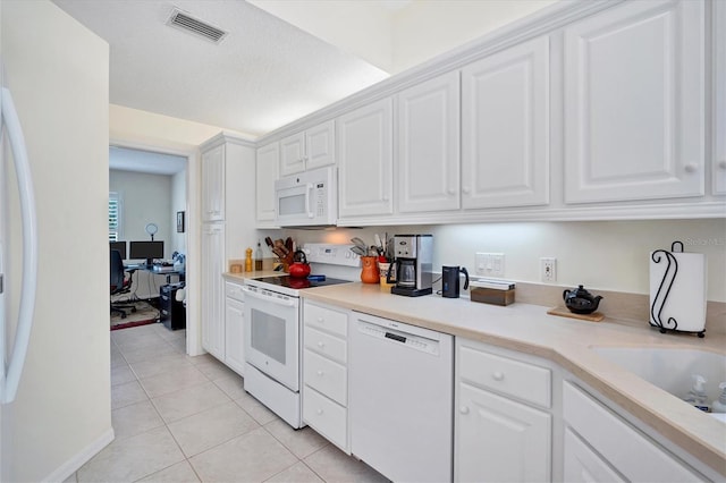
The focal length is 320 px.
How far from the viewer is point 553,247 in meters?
1.62

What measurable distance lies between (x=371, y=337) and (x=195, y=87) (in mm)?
2483

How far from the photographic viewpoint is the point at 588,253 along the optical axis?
1.52 metres

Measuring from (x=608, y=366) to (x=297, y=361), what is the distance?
5.42 ft

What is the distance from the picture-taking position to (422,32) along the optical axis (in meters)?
2.37

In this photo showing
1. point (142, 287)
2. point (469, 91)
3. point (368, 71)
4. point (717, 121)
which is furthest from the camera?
point (142, 287)

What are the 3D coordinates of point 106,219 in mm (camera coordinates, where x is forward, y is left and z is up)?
(2014, 1596, 137)

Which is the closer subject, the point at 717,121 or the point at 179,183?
the point at 717,121

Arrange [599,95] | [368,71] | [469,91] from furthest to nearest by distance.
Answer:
[368,71] → [469,91] → [599,95]

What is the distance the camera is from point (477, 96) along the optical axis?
1570 millimetres

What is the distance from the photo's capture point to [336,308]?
1.83 m

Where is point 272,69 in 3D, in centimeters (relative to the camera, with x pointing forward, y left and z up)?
(241, 67, 128)

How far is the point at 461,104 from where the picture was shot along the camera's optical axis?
163cm

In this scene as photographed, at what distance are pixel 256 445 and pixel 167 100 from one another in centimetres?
289

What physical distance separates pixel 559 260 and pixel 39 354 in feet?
8.59

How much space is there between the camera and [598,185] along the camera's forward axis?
1238mm

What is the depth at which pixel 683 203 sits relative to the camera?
1.07 m

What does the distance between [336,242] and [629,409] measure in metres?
2.33

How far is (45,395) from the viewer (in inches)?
64.3

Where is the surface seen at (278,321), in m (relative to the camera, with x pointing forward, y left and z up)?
(2.23, 0.58, -0.55)

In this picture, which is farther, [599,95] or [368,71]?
[368,71]

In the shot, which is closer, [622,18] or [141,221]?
[622,18]

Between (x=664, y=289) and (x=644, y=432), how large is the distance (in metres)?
0.72
